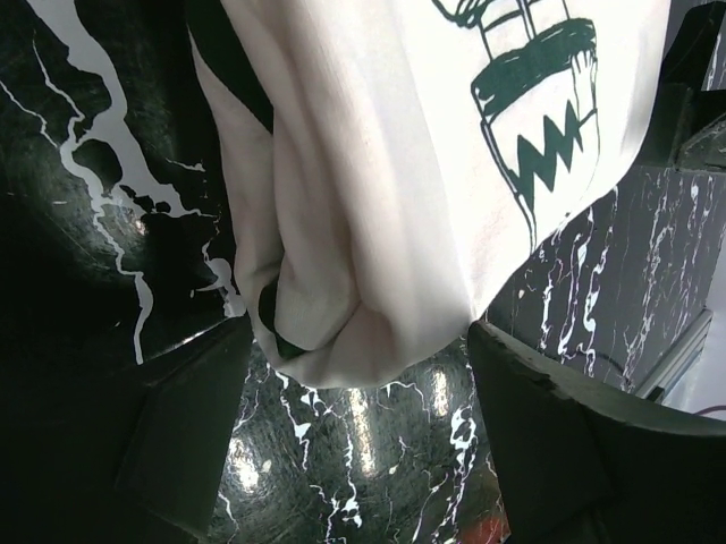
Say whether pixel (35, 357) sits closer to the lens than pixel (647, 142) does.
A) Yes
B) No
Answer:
A)
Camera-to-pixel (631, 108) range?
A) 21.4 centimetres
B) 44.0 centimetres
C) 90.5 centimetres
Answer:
A)
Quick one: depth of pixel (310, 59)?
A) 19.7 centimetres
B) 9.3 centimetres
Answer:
B)
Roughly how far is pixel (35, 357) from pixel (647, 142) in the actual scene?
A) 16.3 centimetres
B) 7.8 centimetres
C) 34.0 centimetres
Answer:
C)
